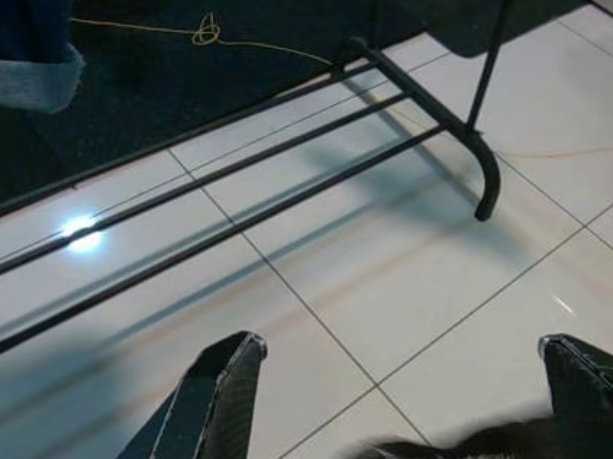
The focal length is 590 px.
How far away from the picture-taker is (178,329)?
2.996ft

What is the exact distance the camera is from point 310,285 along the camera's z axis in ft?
3.229

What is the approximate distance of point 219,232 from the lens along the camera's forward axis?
97.3 cm

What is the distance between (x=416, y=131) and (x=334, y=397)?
62.9cm

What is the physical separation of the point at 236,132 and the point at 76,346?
0.520 m

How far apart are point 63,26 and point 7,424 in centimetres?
62.4

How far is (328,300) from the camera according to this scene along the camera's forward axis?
970mm

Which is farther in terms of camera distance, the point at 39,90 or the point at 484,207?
the point at 484,207

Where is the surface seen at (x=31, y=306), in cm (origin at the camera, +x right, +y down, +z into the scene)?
(-41.2, 11.7, 92.2)

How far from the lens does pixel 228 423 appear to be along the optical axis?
8.3cm

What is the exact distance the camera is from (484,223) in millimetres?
1110

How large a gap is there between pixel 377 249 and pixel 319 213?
128mm

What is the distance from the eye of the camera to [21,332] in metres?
0.874

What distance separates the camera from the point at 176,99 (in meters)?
1.228

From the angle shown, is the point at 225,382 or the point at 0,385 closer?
the point at 225,382

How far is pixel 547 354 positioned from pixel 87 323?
0.889m

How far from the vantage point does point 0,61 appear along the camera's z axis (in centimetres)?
37.3

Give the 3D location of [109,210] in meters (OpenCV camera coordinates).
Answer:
(-0.335, -0.030, 1.050)

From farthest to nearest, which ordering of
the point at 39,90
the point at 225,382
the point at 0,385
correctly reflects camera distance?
the point at 0,385 > the point at 39,90 > the point at 225,382

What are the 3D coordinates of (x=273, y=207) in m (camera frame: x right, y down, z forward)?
(-0.056, -0.036, 1.024)

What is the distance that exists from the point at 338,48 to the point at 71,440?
89.7cm

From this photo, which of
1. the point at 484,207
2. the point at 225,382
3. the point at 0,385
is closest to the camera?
the point at 225,382

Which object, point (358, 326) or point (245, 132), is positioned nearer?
point (358, 326)
